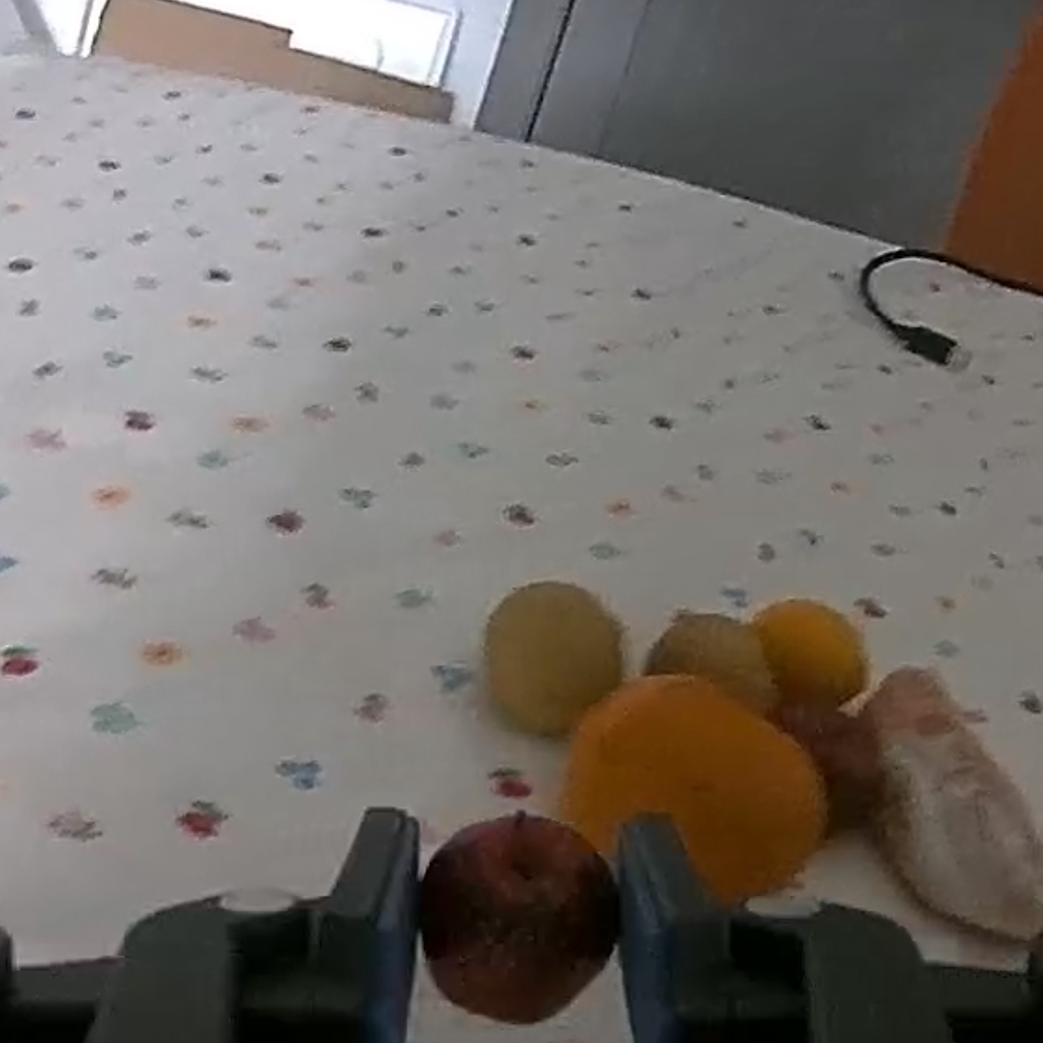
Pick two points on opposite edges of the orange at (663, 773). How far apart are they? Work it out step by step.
Physical size ≈ 4.3 cm
Opposite edges: (584, 719), (801, 867)
Apparent size = √((801 − 584)² + (867 − 719)²) = 263 px
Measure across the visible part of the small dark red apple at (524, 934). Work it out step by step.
Physical size ≈ 2.1 cm
Opposite edges: (492, 820), (549, 1019)
Apparent size = √((549 − 492)² + (1019 − 820)²) = 207 px
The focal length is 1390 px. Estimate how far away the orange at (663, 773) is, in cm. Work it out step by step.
Distance = focal length × physical size ÷ apparent size = 1390 × 4.3 ÷ 263 = 22.7 cm
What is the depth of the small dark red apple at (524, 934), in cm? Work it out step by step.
Distance = focal length × physical size ÷ apparent size = 1390 × 2.1 ÷ 207 = 14.1 cm
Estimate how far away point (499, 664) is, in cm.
25.2
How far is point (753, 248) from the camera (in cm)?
53.0
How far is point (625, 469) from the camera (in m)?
0.35
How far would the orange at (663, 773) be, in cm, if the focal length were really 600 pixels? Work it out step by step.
Distance = focal length × physical size ÷ apparent size = 600 × 4.3 ÷ 263 = 9.8 cm
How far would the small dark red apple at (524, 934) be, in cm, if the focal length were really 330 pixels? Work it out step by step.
Distance = focal length × physical size ÷ apparent size = 330 × 2.1 ÷ 207 = 3.3 cm
